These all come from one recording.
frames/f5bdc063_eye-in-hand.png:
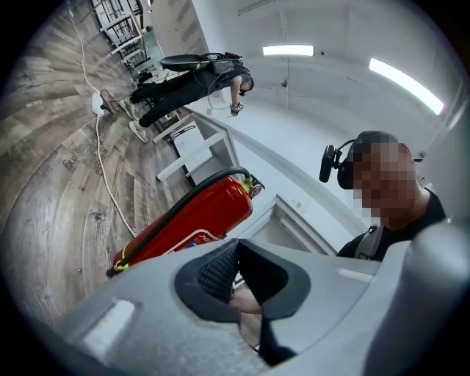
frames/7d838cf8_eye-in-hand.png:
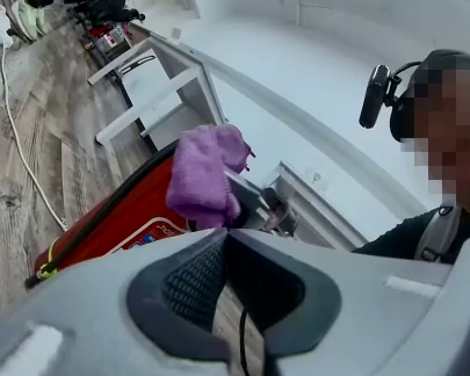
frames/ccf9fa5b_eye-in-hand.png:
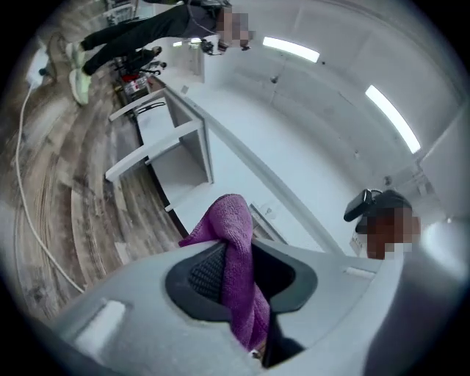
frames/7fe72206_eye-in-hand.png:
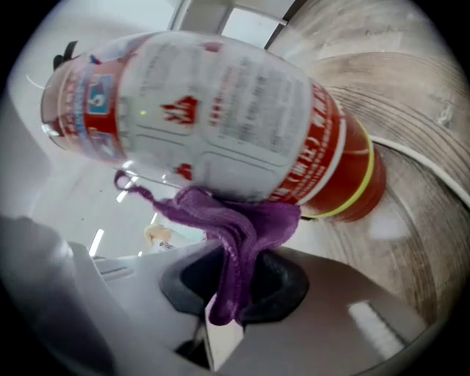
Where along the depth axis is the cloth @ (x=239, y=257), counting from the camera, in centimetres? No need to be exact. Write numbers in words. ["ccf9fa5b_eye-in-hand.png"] Nine centimetres
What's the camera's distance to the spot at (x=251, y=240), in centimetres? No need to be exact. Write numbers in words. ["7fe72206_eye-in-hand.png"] Eight centimetres
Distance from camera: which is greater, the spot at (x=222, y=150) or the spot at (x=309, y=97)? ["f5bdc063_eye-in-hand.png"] The spot at (x=309, y=97)
